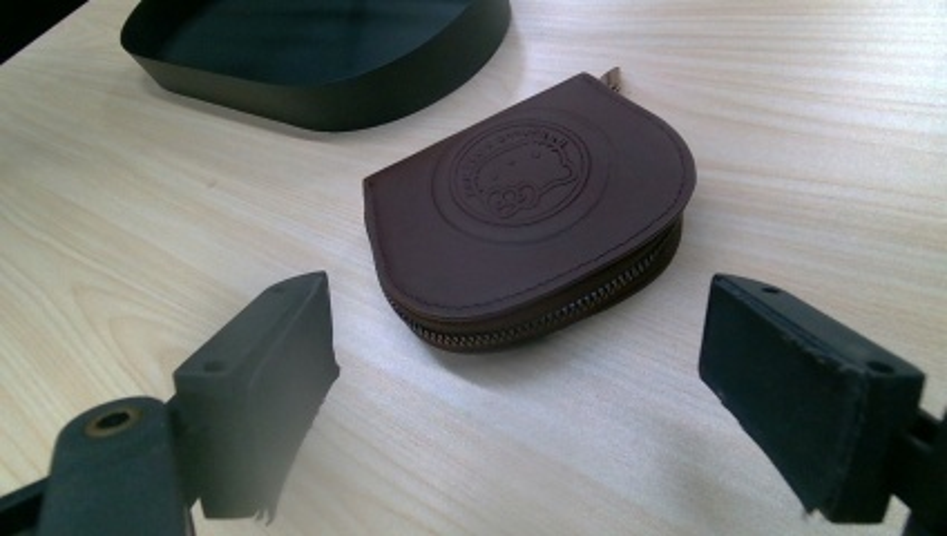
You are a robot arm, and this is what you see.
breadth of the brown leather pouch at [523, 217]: 10.4 centimetres
